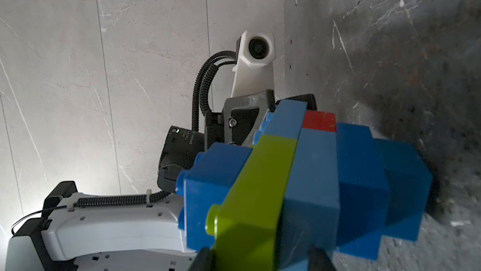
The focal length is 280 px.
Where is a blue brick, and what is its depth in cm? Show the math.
Position in the image: (310, 220)
Endpoints: (284, 200), (339, 207)
Size in the image = sqrt((339 - 284)^2 + (207 - 200)^2) = 55 px
Physical size ≈ 1.7 cm
Distance from the camera = focal length * physical size / size in the image = 280 * 1.7 / 55 = 8.7 cm
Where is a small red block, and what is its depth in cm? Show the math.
Position in the image: (318, 120)
Endpoints: (304, 118), (336, 123)
Size in the image = sqrt((336 - 304)^2 + (123 - 118)^2) = 32 px
Physical size ≈ 1.7 cm
Distance from the camera = focal length * physical size / size in the image = 280 * 1.7 / 32 = 14.9 cm
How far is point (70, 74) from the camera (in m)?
0.64
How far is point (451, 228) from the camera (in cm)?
12.0
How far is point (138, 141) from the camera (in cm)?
67.5
